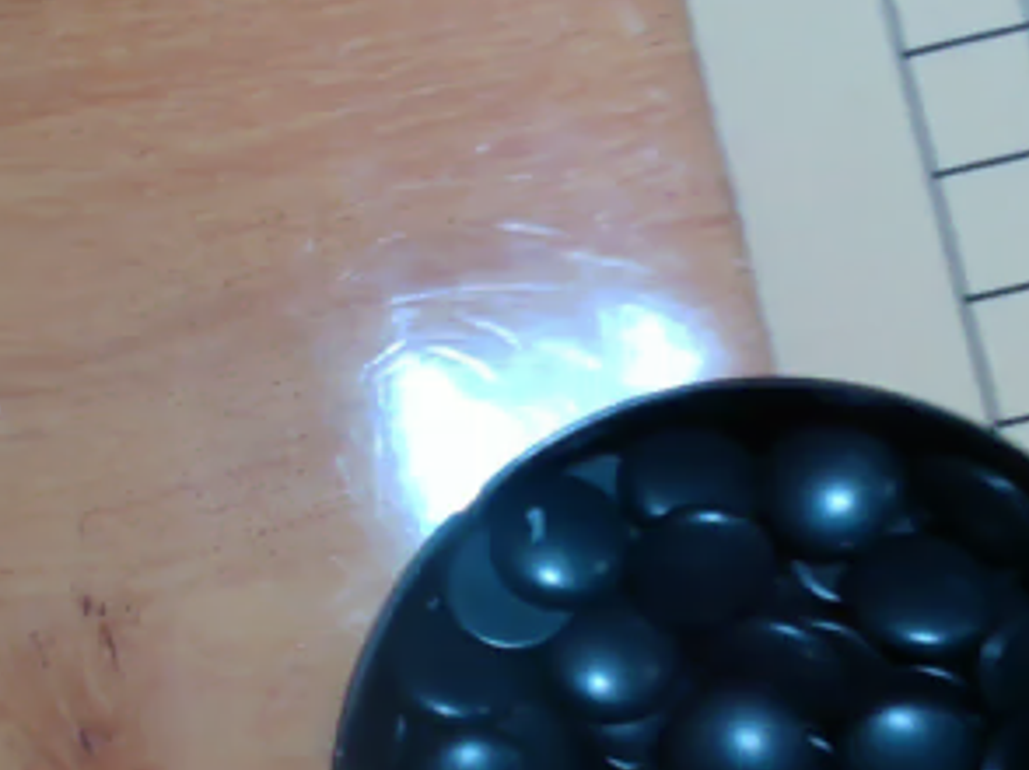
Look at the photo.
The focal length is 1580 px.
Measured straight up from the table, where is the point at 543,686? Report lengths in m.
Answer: Relative to the table, the height of the point at 543,686 is 0.035 m.
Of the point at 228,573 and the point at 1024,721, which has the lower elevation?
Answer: The one that's lower is the point at 228,573.
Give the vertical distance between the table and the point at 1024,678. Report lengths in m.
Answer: Relative to the table, the height of the point at 1024,678 is 0.038 m.
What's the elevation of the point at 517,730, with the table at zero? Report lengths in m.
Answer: Measured up from the table, the point at 517,730 is at 0.036 m.
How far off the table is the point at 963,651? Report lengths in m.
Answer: The point at 963,651 is 0.036 m above the table.
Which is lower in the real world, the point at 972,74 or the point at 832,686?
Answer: Of the point at 972,74 and the point at 832,686, the point at 972,74 is lower.
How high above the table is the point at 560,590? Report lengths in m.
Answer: Measured up from the table, the point at 560,590 is at 0.036 m.
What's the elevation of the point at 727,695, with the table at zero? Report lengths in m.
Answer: Measured up from the table, the point at 727,695 is at 0.035 m.
